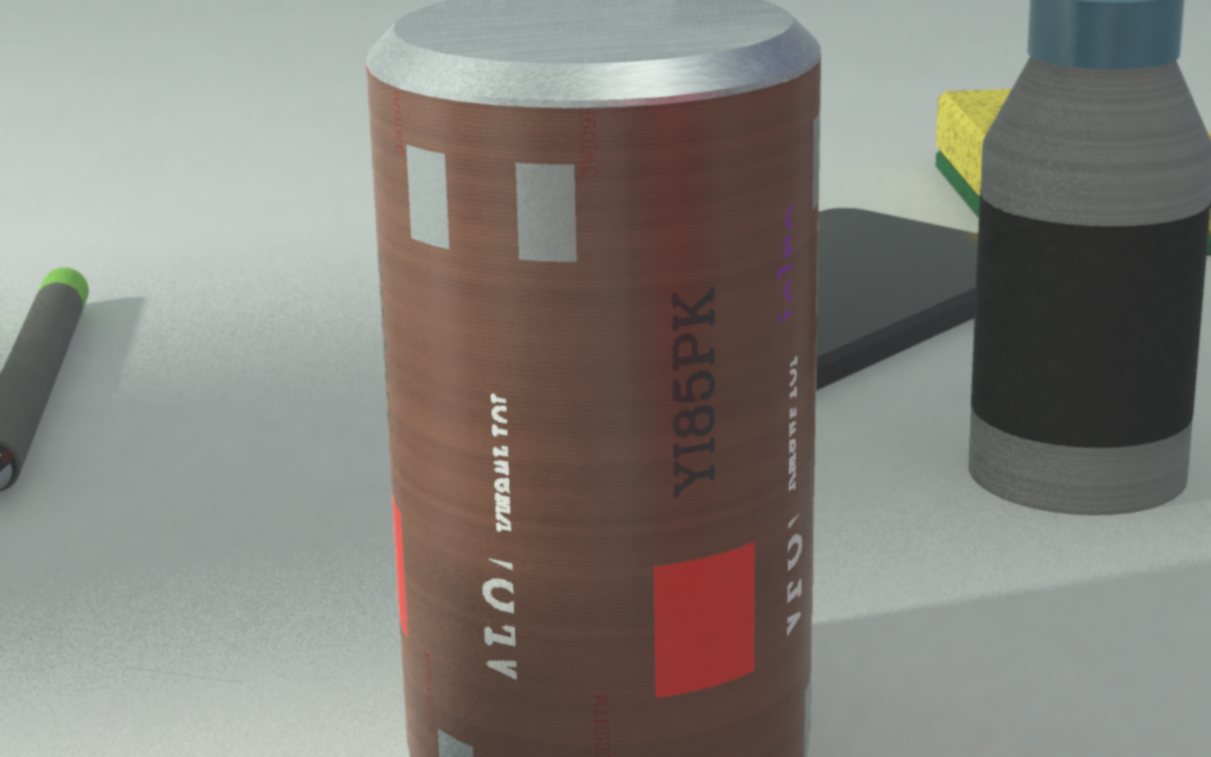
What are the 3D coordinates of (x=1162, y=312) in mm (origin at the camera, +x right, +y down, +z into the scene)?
(111, -13, 425)

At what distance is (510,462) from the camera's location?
0.988ft

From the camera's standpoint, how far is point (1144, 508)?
440mm

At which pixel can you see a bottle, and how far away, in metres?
[1091,265], 0.419 metres

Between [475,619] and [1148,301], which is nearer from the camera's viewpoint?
[475,619]

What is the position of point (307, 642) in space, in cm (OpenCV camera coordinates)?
(-5.5, 4.9, 39.3)

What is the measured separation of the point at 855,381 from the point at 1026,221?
98 mm

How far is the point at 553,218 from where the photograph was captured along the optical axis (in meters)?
0.29

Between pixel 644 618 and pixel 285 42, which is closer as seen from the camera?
pixel 644 618

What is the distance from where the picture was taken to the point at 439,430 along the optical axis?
0.31 meters

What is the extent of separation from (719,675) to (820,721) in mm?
52

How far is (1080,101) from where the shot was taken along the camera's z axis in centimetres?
41.6

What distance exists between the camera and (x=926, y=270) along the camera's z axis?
567mm

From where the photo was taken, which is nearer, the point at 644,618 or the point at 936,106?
the point at 644,618

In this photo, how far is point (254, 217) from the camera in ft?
2.16

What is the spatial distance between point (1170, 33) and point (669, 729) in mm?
185

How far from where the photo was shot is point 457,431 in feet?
1.00

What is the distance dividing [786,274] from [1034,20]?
0.14 meters
